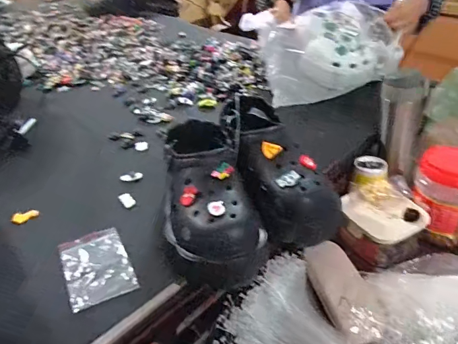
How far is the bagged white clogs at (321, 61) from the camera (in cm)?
85.1
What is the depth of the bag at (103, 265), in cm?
46.7
